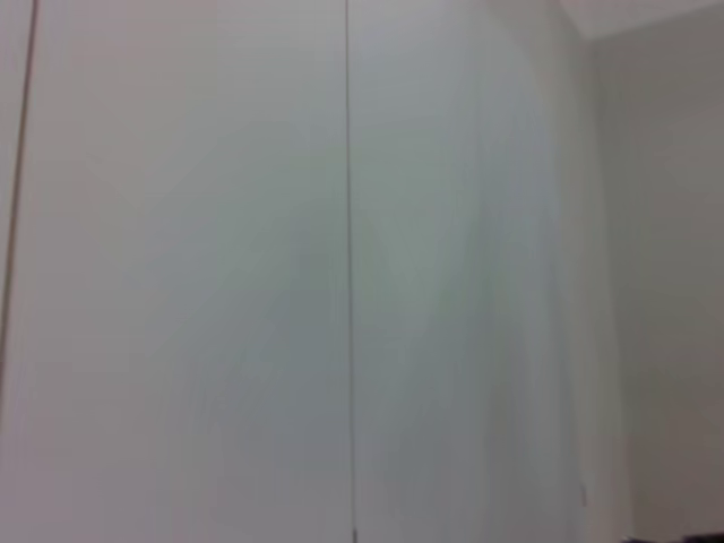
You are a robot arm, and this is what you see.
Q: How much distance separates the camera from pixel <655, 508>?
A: About 1499 millimeters
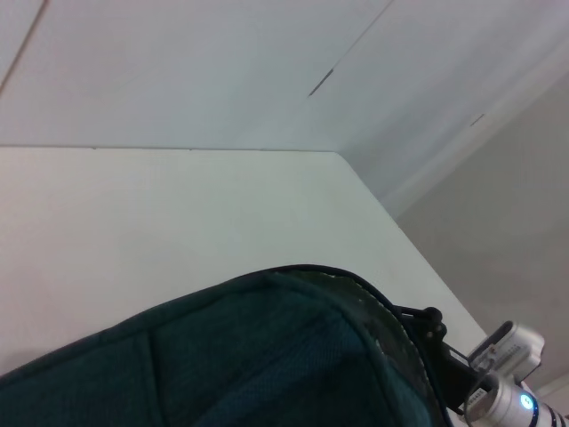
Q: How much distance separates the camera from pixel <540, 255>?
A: About 1548 millimeters
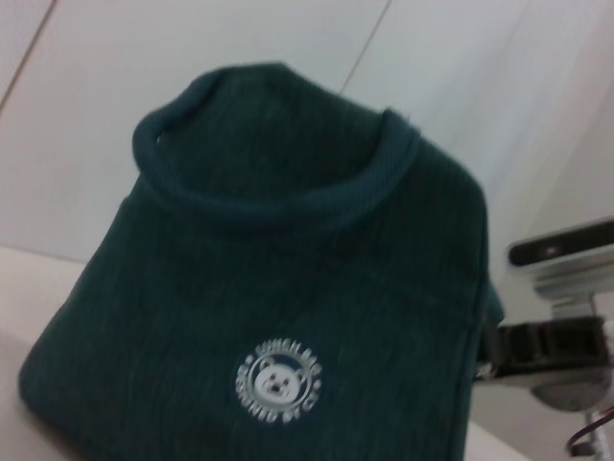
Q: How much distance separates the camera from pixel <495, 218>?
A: About 1413 millimeters
